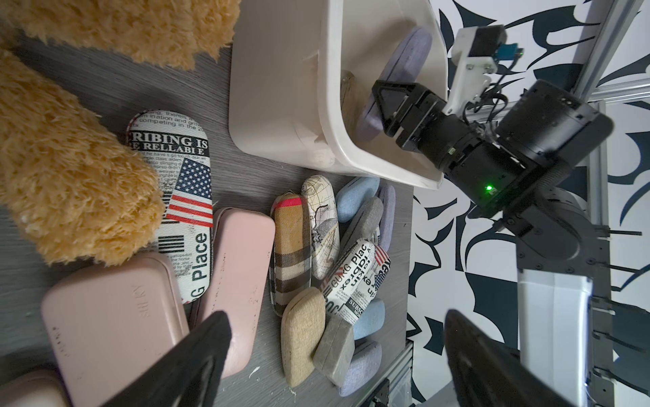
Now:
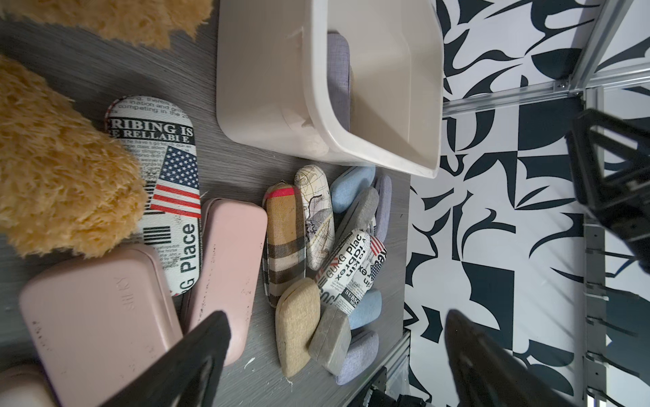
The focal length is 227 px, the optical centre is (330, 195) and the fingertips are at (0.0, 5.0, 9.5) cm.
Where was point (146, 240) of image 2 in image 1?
[160, 249]
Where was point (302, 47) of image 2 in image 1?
[318, 69]
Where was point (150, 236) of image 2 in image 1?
[164, 244]
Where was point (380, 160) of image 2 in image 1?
[386, 173]
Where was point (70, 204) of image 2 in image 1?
[96, 215]
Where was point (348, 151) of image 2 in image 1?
[356, 166]
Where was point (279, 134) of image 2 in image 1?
[289, 147]
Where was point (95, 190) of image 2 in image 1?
[119, 201]
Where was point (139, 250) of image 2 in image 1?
[154, 258]
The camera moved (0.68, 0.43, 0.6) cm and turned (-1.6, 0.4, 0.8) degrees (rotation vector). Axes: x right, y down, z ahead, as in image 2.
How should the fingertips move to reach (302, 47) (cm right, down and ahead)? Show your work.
In image 1: (318, 69)
Lens distortion: small, but non-square pixels can throw off triangulation
Depth by eye ≈ 13.2 cm
Right of the camera ≈ -1.7 cm
Down from the camera ≈ -8.1 cm
From the fingertips = (right, down, depth) - fingertips = (-1.7, -8.1, 13.2) - (0.0, 5.0, 9.5) = (-1.7, -13.1, 3.7) cm
Would closing now pinch that exact spot? no
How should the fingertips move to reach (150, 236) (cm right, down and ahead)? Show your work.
In image 1: (164, 244)
Lens distortion: small
Corrected for the turn = (164, 244) rotated by (1.6, -0.4, -0.8) degrees = (163, 240)
Parallax in x = 163 - 150 = 13 px
Pixels from centre = 163 - 330 = -167 px
Depth = (focal length * move right - pixels from centre * move ahead) / parallax = (227 * 0.68 - (-167) * 0.6) / 13 = (154.36 - (-100.2)) / 13 = 254.56 / 13 = 19.6 cm
Right of the camera ≈ -15.7 cm
Down from the camera ≈ 3.3 cm
From the fingertips = (right, down, depth) - fingertips = (-15.7, 3.3, 19.6) - (0.0, 5.0, 9.5) = (-15.7, -1.7, 10.1) cm
Would closing now pinch that exact spot? no
